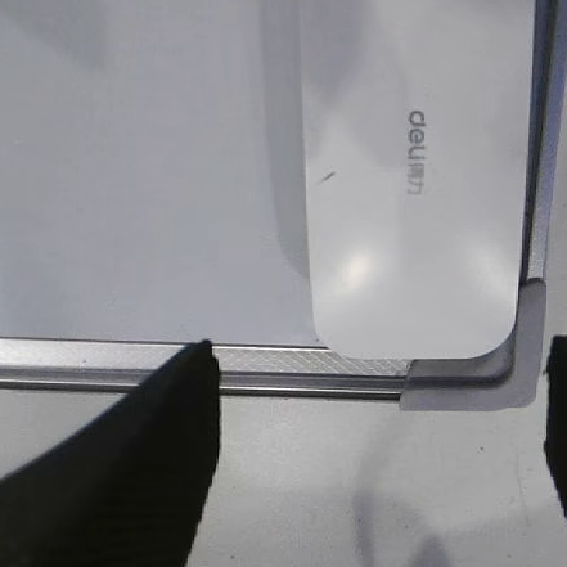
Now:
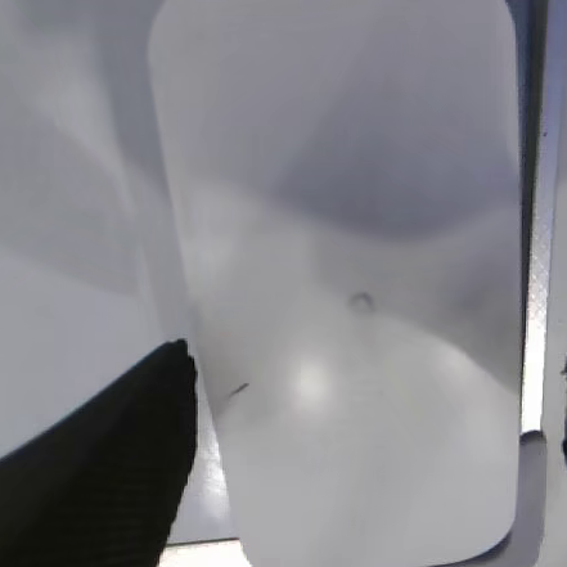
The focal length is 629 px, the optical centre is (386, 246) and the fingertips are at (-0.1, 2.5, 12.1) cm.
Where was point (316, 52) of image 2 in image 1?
out of view
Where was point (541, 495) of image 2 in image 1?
[540, 330]
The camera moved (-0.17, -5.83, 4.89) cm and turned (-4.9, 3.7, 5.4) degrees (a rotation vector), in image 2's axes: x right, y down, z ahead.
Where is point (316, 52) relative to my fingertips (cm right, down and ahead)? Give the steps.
In image 1: out of view, so can't triangulate
Estimated depth ≈ 10.4 cm
Right of the camera = (x - centre x) * depth / focal length = (316 - 386) * 10.4 / 629 = -1.2 cm
Down from the camera = (y - centre y) * depth / focal length = (52 - 246) * 10.4 / 629 = -3.2 cm
From the fingertips = (right, down, depth) - fingertips = (-1.2, -3.2, 10.4) - (-0.1, 2.5, 12.1) = (-1.1, -5.7, -1.7) cm
Between the fingers? no
